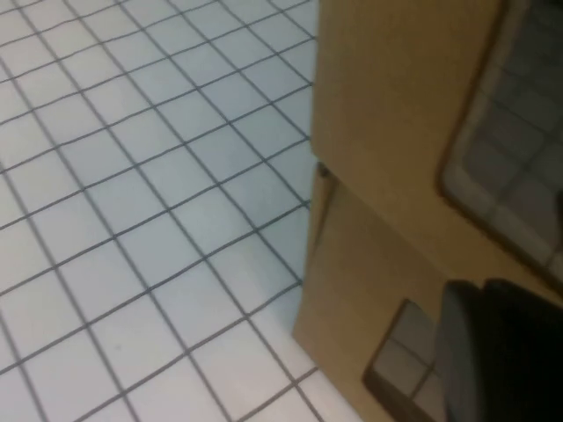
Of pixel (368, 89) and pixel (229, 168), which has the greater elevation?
pixel (368, 89)
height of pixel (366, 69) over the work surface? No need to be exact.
216mm
